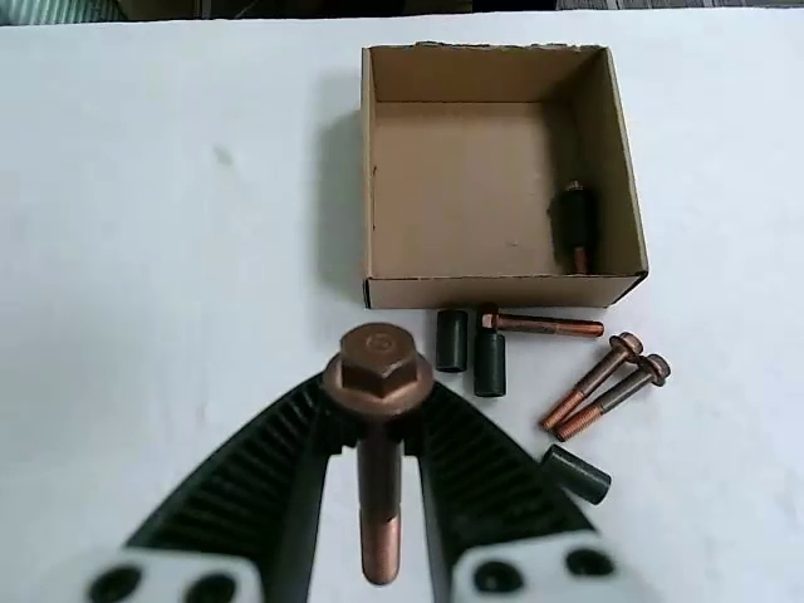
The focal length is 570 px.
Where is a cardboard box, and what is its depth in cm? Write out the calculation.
Location: (491, 292)
Endpoints: (503, 45), (505, 305)
Size in the image = √((505 − 503)² + (305 − 45)²) = 260 px
Real size ≈ 16.4 cm
Distance from the camera = focal length × real size ÷ size in the image = 570 × 16.4 ÷ 260 = 36.0 cm
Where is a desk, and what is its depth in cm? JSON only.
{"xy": [151, 250], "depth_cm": 36.2}
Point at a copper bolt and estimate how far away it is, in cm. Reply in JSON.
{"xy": [380, 503], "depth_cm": 13.5}
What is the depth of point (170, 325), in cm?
34.4
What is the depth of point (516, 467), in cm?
9.7
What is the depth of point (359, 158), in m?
0.389
